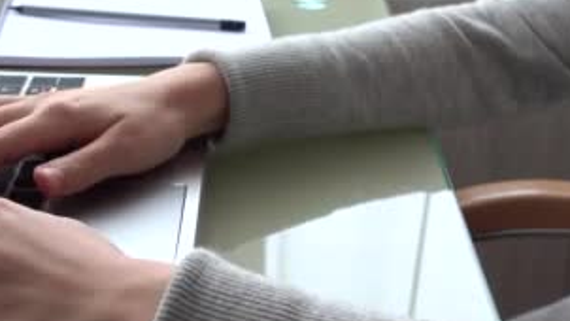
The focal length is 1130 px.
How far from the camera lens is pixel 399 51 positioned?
2.66 feet

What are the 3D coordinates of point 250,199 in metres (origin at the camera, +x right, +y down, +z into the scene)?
(-0.02, 0.02, 0.69)

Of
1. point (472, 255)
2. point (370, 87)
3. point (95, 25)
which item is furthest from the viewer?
point (95, 25)

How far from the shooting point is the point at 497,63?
0.85 metres

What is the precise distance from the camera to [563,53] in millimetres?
856

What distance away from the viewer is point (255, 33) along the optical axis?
36.8 inches

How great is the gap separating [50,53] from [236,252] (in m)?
0.33

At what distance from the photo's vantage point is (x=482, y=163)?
1.56 metres

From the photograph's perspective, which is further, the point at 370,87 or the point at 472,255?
the point at 370,87

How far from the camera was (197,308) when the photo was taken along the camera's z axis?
19.1 inches

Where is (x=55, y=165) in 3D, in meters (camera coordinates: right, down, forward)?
(-0.13, 0.00, 0.63)

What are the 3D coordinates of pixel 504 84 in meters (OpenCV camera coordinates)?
(0.16, -0.06, 0.85)

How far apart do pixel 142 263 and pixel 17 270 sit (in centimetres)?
6

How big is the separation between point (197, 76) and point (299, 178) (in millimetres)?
100

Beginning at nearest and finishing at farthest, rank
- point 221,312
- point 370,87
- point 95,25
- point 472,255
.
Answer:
point 221,312 < point 472,255 < point 370,87 < point 95,25

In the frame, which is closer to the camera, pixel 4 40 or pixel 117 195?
pixel 117 195

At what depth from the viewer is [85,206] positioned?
2.11 ft

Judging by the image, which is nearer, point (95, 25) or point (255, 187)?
point (255, 187)

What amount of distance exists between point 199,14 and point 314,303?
1.73 feet

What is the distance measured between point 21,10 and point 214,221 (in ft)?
1.33

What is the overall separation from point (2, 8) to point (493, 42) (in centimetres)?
42

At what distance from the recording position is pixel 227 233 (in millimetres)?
645

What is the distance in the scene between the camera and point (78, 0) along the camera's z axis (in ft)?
3.32
